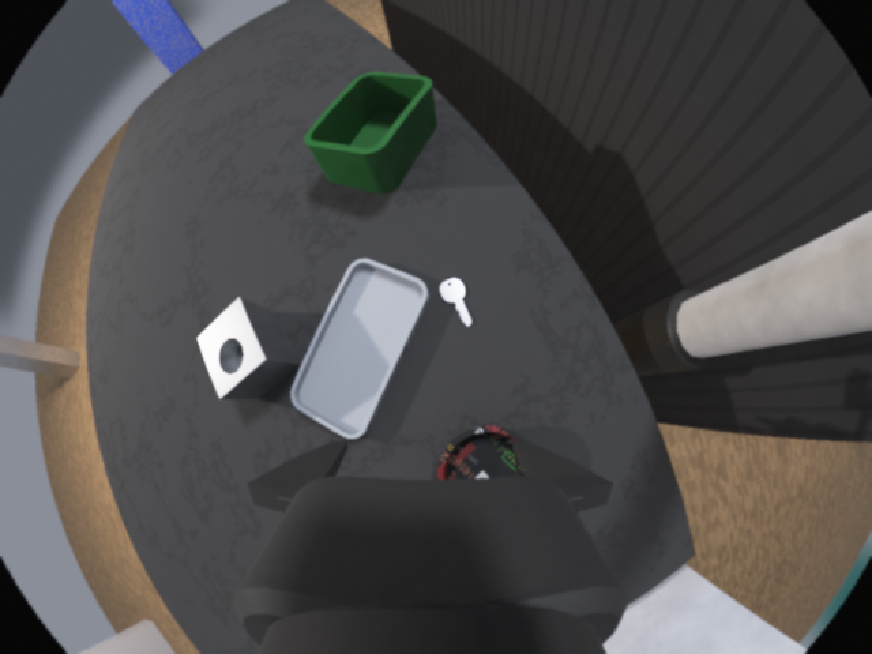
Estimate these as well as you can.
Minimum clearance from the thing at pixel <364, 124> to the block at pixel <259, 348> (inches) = 6.9
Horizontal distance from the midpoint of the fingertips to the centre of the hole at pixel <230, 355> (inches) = 8.0
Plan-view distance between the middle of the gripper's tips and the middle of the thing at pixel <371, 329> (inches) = 4.3
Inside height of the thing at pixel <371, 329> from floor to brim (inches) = 0.4
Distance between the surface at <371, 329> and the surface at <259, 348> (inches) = 4.3
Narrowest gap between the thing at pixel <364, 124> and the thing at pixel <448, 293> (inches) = 5.1
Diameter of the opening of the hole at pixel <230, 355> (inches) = 1.4
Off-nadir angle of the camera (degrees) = 12
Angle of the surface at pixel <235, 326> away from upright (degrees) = 90
